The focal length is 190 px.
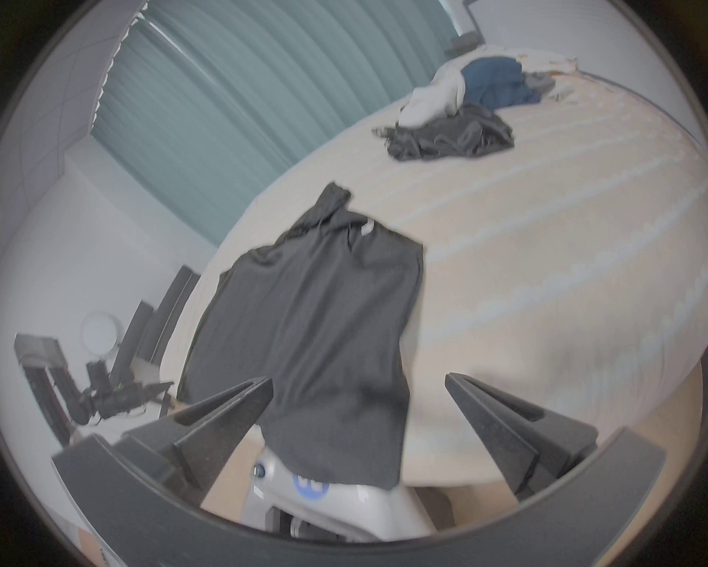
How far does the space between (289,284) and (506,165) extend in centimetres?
36.1

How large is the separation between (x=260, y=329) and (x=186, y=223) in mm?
2750

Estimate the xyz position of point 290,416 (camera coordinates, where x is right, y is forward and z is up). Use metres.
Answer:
(-0.062, 0.162, -0.132)

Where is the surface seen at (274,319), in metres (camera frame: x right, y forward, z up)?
(-0.120, 0.276, -0.053)

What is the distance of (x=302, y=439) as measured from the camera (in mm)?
141

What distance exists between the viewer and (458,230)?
0.183 meters

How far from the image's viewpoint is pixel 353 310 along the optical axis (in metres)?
0.201

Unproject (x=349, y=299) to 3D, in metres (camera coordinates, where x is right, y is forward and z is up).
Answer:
(-0.004, 0.213, -0.018)

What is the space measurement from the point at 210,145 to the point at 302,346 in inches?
86.10

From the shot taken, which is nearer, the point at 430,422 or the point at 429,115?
the point at 430,422

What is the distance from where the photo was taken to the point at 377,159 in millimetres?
410

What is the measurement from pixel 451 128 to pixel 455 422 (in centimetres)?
38.0

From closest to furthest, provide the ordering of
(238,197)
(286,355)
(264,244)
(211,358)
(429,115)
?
(286,355)
(429,115)
(211,358)
(264,244)
(238,197)

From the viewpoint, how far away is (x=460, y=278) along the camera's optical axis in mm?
156

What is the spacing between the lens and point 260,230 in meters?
0.662

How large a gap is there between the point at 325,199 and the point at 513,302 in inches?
14.81

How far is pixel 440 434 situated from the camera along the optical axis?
0.101 meters

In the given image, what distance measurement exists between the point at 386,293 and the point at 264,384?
13.7 centimetres

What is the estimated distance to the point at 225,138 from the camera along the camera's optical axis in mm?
1267

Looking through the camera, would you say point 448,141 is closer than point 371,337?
No

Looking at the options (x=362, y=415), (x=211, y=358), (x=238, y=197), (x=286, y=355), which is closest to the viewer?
(x=362, y=415)

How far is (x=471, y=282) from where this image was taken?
147 millimetres

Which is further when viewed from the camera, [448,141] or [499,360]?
[448,141]
